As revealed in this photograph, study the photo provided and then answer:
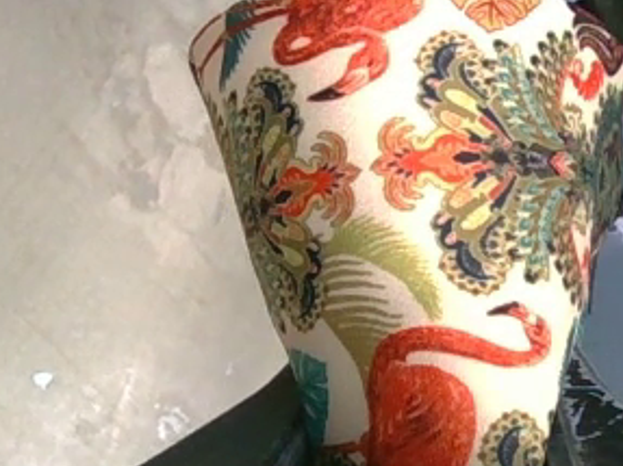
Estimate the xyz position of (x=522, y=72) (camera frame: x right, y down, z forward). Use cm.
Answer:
(2.3, -1.7, 9.8)

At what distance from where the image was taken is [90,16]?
14.98 inches

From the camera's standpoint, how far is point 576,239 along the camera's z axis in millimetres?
101

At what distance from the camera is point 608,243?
52.9 cm

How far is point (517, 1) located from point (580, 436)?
47 millimetres

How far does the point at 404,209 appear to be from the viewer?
0.10m

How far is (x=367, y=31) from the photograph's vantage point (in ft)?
0.32

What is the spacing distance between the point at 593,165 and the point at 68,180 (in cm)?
27.1

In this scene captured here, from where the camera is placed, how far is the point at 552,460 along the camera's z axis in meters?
0.09

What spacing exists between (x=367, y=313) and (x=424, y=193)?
13 mm

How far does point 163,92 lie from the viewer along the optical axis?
0.39 metres

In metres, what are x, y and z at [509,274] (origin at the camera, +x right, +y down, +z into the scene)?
(0.021, 0.004, 0.095)

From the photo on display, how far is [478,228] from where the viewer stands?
0.10 m

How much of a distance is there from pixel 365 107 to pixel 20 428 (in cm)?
24.1

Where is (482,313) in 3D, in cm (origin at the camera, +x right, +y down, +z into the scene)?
(1.8, 0.8, 9.5)

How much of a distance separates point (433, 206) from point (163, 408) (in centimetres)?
25.7

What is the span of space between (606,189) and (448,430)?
0.04 meters

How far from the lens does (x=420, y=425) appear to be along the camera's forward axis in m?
0.09
